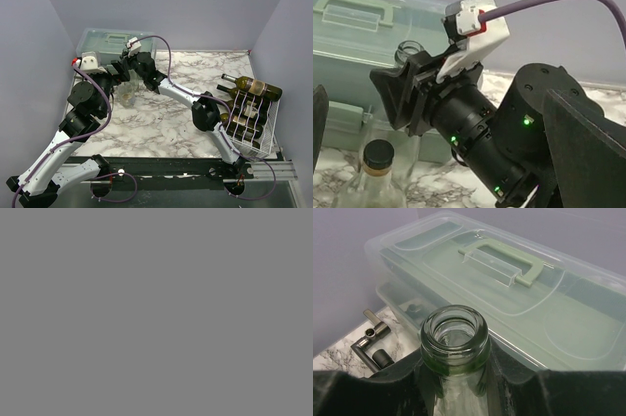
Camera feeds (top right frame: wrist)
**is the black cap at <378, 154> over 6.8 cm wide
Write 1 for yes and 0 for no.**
0

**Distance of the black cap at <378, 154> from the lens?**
33.6 cm.

